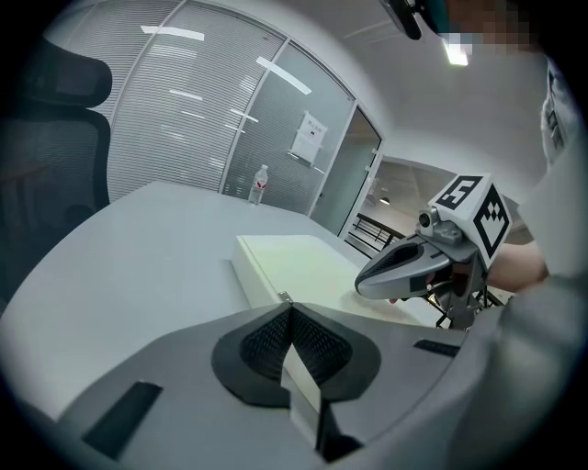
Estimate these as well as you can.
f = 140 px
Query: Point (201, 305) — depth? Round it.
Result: 0.15 meters.
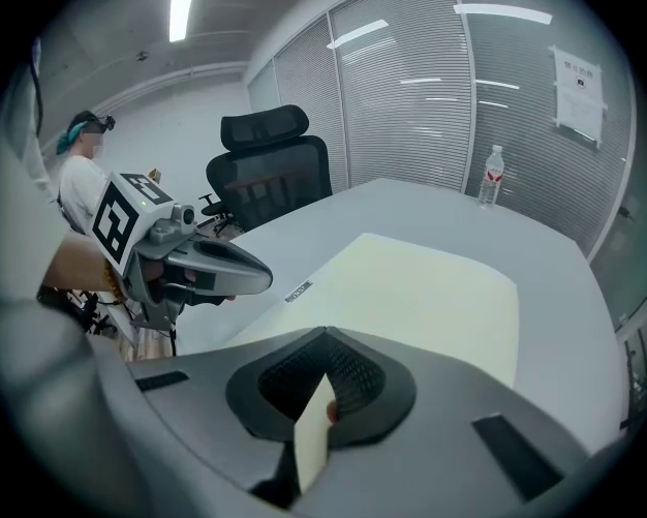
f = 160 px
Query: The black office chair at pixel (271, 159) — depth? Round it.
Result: 0.53 meters.
